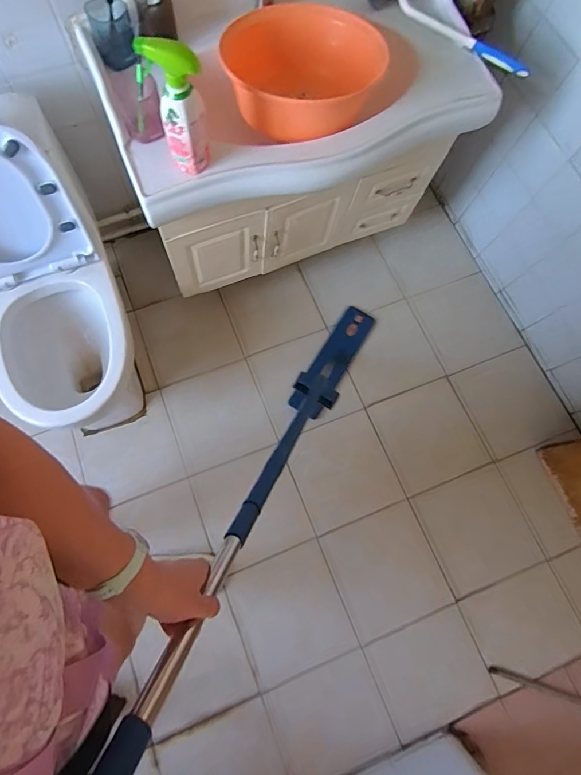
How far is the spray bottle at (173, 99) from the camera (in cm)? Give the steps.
Edge pixels: (167, 38), (180, 171)
Physical size: about 22.8 cm
Apparent size = sqrt((180 - 167)^2 + (171 - 38)^2) = 134 px
Focal length: about 430 px
Distance = focal length * physical size / apparent size = 430 * 22.8 / 134 = 73.2 cm
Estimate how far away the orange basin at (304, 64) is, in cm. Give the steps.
Edge pixels: (219, 58), (389, 58)
Physical size: about 34.9 cm
Apparent size = 389 - 219 = 170 px
Distance = focal length * physical size / apparent size = 430 * 34.9 / 170 = 88.3 cm
